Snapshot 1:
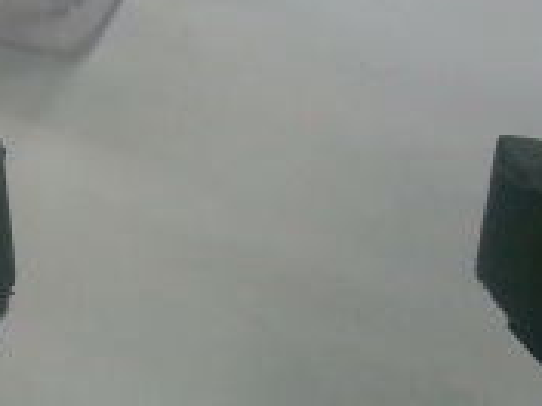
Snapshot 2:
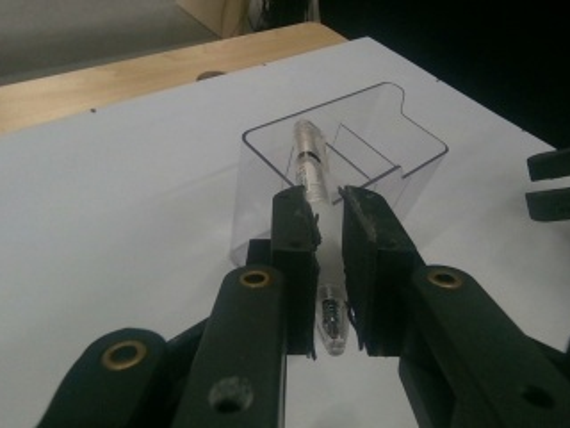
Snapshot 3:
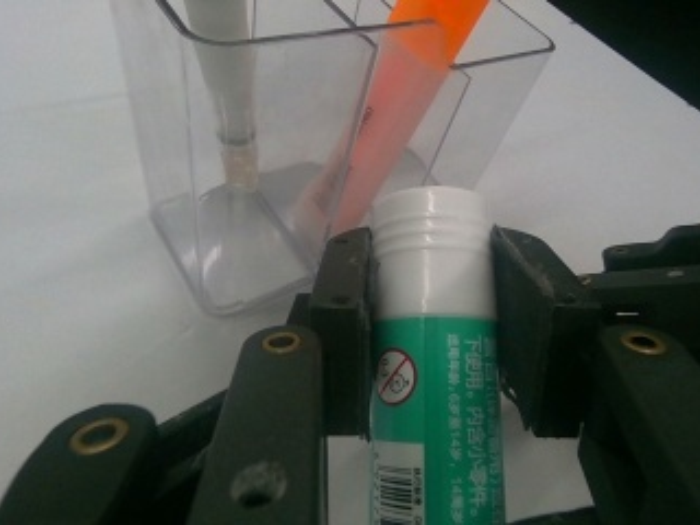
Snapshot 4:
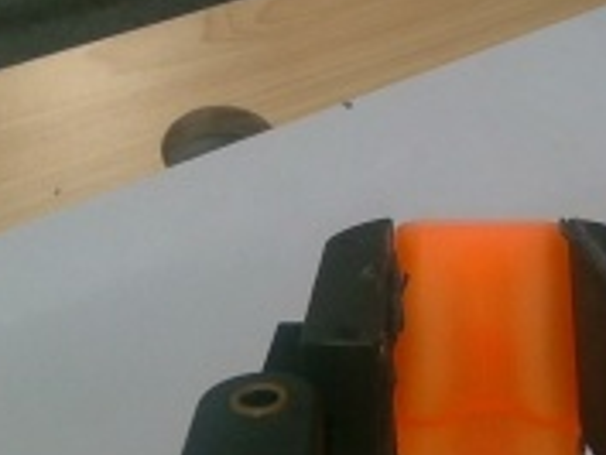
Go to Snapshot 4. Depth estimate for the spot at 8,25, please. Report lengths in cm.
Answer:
about 140.6 centimeters
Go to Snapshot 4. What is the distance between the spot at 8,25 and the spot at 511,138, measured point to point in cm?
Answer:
about 128.6 centimeters
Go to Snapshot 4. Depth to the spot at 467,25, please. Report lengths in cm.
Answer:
about 38.0 centimeters
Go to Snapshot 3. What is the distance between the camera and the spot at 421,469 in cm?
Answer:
about 7.6 centimeters
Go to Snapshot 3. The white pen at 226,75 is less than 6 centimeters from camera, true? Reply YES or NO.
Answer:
NO
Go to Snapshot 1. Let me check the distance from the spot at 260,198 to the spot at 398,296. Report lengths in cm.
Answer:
about 4.1 centimeters
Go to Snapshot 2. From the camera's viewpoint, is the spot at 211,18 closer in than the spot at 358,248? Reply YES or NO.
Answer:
NO
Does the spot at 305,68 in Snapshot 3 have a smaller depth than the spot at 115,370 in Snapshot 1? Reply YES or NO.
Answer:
YES
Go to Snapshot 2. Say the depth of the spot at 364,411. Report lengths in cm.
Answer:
about 21.4 centimeters
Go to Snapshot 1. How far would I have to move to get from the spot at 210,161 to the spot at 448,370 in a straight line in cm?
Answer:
about 7.6 centimeters
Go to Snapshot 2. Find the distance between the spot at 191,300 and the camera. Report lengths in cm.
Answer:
about 24.0 centimeters
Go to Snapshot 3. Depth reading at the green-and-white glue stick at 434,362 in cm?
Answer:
about 8.3 centimeters
